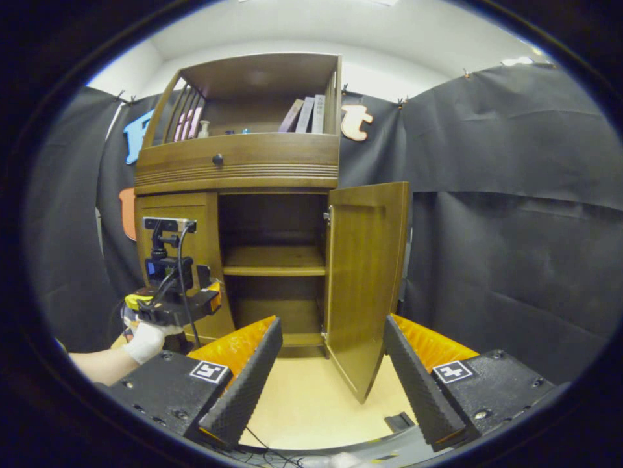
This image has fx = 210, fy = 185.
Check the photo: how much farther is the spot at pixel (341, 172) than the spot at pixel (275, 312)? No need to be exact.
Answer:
24 cm
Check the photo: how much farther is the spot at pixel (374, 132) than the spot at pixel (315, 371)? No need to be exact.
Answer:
51 cm
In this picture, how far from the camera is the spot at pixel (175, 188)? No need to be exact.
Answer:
41 cm
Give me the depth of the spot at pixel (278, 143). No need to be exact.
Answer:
43 cm
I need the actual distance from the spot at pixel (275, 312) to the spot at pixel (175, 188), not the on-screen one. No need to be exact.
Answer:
62 cm
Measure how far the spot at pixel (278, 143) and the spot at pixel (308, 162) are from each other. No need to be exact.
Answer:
9 cm
